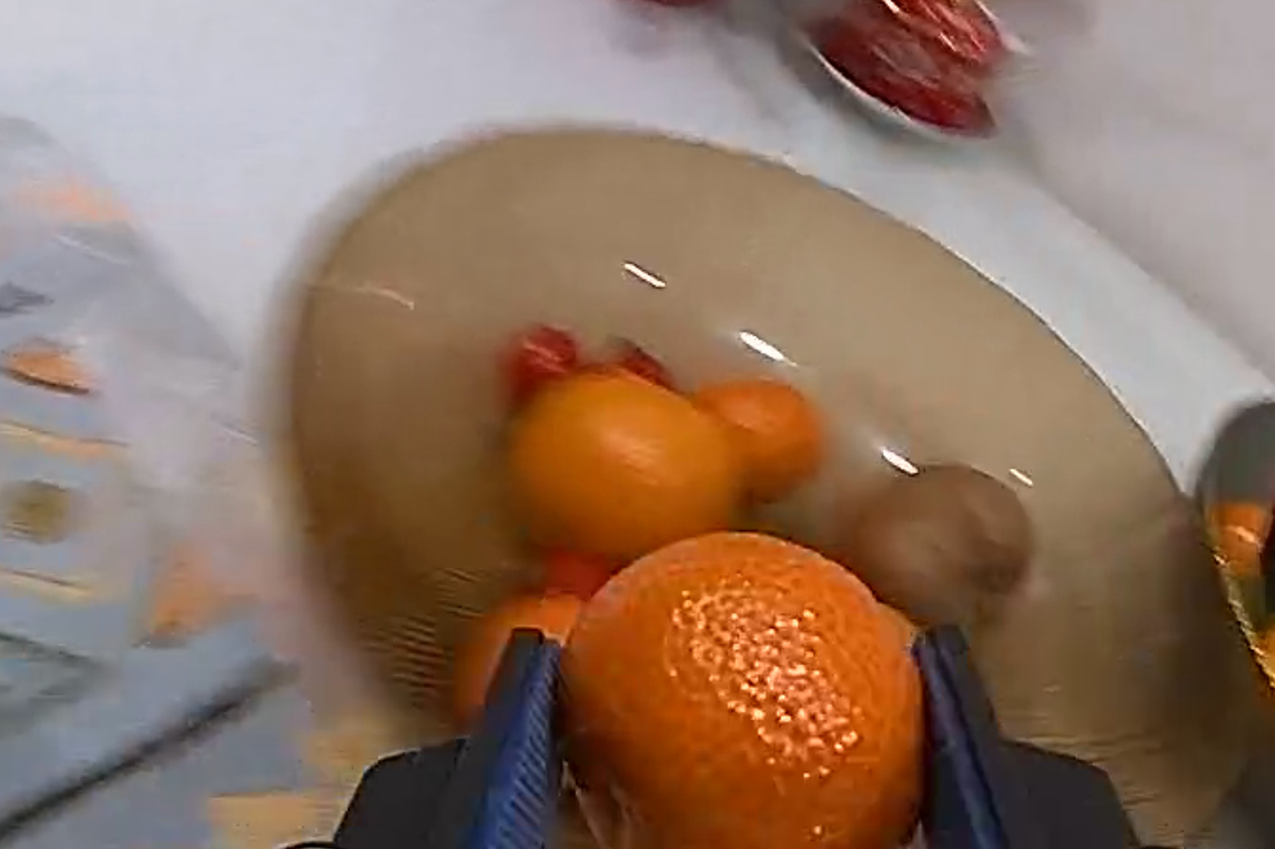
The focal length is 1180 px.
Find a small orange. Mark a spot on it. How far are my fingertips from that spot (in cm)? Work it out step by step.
Where the fingertips would meet: pixel (724, 680), depth: about 13.1 cm
Small orange: pixel (743, 747), depth: about 9.8 cm
Ahead = object depth - fingertip depth = 9.8 - 13.1 = -3.3 cm
Right of the fingertips: about 0.2 cm
Down from the fingertips: about -0.2 cm
Distance = sqrt(ahead^2 + right^2 + down^2) = sqrt((-3.3)^2 + 0.2^2 + (-0.2)^2) = 3.3 cm
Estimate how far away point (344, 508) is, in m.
0.254
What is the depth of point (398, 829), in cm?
8.7
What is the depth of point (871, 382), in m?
0.399
